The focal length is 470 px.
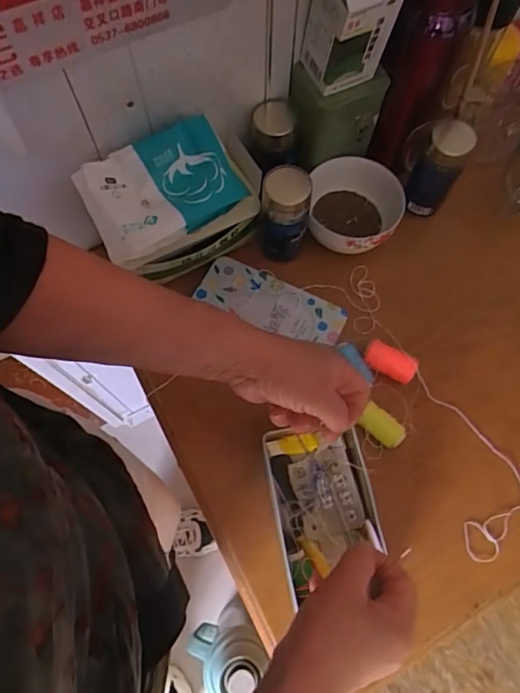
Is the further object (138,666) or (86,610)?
(138,666)

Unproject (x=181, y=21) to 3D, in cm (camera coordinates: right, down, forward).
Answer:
(-6.3, -26.0, 37.6)

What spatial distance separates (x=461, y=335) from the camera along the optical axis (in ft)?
1.70

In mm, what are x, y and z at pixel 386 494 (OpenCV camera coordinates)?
(123, 144, 457)

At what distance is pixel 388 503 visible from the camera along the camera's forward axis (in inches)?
17.88

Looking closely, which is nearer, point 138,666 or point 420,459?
point 138,666

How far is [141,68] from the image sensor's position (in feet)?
1.31

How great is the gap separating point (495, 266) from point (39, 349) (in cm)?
49.8

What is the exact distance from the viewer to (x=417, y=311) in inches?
20.69

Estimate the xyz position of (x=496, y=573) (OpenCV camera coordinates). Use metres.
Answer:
(0.219, 0.211, 0.435)

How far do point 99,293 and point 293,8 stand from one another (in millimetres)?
328

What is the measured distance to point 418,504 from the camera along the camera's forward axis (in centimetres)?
45.3

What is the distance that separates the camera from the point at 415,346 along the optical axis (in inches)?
20.07

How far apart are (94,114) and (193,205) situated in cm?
11.1

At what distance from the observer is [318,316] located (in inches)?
20.07

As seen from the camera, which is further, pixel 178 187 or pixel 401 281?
pixel 401 281

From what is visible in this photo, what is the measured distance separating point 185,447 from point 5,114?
0.33 meters

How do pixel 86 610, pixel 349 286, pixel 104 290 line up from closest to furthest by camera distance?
pixel 86 610, pixel 104 290, pixel 349 286

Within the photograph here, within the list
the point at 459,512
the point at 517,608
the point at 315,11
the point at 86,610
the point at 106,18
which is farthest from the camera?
the point at 517,608

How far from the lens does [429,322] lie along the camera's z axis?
521mm

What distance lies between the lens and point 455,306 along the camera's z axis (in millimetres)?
531

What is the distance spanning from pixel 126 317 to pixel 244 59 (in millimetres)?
296

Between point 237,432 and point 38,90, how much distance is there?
1.138 feet
